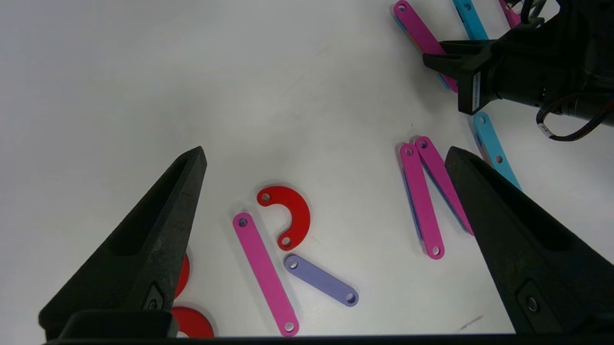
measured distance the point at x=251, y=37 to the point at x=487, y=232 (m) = 0.319
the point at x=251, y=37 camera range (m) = 0.343
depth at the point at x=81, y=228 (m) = 0.296
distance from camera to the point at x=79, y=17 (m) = 0.319
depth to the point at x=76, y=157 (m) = 0.303
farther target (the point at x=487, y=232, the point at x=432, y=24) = point at x=432, y=24
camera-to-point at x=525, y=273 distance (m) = 0.081
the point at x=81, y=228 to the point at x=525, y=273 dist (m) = 0.349
